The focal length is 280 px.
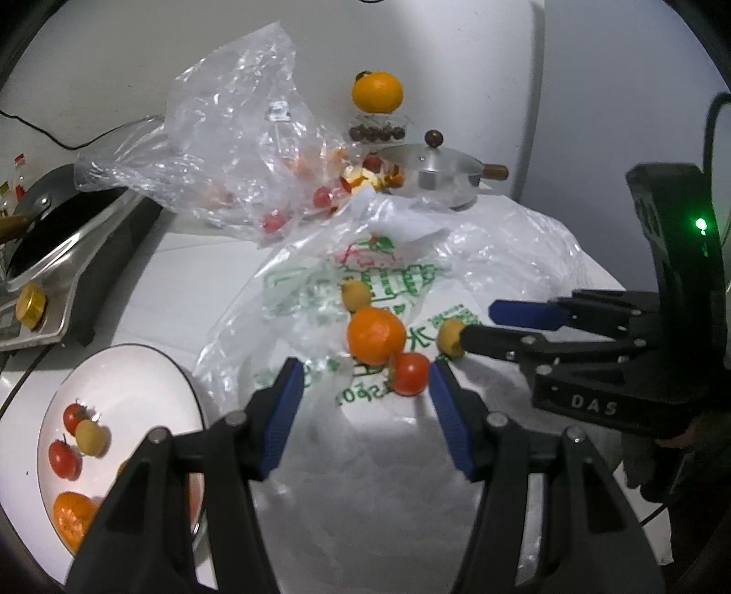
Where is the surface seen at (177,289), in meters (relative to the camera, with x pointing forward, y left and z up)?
(0.250, 0.197, 0.005)

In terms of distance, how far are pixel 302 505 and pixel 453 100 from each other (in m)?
0.799

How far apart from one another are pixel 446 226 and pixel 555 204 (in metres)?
0.446

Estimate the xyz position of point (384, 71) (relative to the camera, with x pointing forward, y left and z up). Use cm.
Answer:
(47.7, -4.7, 50.0)

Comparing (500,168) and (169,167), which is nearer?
(169,167)

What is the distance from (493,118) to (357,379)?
80.2 cm

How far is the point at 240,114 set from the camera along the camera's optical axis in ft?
0.795

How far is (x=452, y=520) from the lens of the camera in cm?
10.9

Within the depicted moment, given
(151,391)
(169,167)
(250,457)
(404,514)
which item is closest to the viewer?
(250,457)

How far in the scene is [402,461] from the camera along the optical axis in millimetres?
139

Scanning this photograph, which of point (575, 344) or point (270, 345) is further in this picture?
point (270, 345)

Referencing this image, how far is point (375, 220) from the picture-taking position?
8.52 inches

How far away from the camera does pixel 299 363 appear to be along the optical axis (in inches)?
4.56

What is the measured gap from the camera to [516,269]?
9.44 inches

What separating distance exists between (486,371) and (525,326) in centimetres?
4.5

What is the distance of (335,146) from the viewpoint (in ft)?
1.342

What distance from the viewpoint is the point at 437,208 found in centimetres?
24.3

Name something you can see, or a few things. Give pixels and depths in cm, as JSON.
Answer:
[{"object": "orange mandarin", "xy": [375, 336], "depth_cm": 17.2}, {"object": "white plate", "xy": [151, 370], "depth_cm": 14.9}, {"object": "white table", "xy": [192, 283], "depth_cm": 25.7}, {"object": "red tomato", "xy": [410, 373], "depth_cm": 16.1}]
